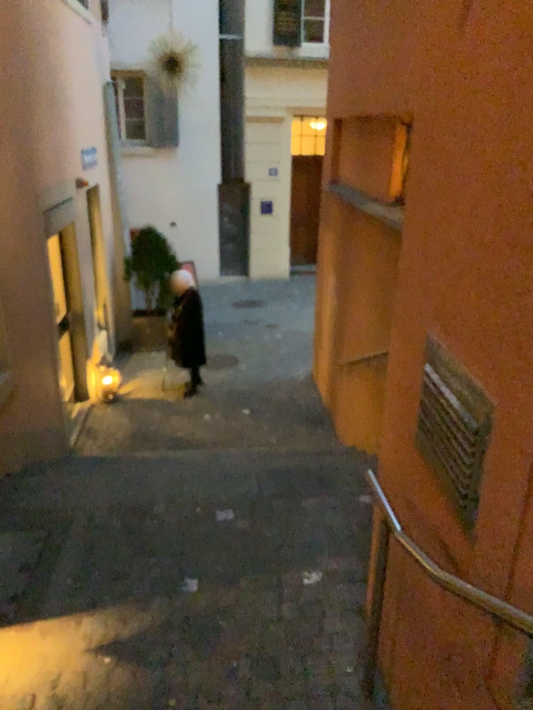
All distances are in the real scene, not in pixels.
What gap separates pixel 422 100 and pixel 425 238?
0.42 meters

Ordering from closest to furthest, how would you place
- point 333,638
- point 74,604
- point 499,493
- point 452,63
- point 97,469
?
point 499,493 → point 452,63 → point 333,638 → point 74,604 → point 97,469

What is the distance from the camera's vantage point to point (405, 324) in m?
2.06

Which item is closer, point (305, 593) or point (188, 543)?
point (305, 593)

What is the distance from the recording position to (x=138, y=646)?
2504 mm

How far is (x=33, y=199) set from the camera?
471cm

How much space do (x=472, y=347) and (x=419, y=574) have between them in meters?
0.85

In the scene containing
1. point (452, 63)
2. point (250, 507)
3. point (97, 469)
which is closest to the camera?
point (452, 63)

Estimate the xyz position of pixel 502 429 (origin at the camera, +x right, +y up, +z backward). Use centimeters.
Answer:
(51, -18, -129)

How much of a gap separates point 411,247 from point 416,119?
400mm

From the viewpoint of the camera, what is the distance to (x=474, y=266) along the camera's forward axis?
145 cm

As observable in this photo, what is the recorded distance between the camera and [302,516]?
3.44m

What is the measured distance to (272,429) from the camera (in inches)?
181

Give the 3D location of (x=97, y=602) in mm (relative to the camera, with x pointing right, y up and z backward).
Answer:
(-777, -1177, -2758)

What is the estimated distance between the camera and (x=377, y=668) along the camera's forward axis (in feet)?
7.34

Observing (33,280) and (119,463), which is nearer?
(119,463)

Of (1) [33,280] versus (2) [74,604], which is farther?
(1) [33,280]

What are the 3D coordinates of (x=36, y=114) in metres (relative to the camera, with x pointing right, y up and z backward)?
(-1.83, 1.87, -4.77)

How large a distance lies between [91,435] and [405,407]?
10.1ft

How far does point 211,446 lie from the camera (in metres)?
4.32

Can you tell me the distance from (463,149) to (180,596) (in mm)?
2280

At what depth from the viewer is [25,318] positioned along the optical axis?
4.52 meters

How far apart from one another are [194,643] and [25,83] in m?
4.12
